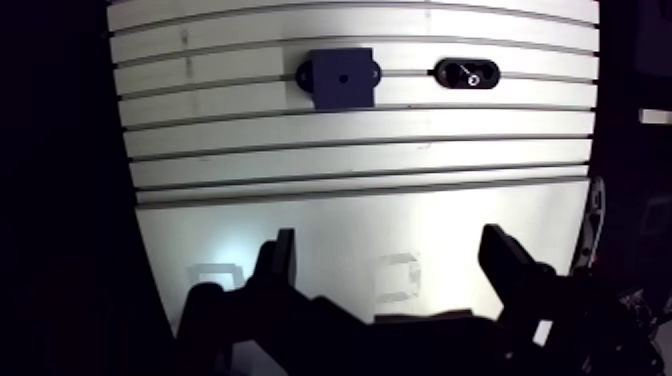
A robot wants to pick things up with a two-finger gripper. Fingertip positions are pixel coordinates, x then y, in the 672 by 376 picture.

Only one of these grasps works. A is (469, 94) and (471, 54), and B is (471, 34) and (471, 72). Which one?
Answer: A

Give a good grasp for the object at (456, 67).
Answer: [[454, 96], [493, 53]]

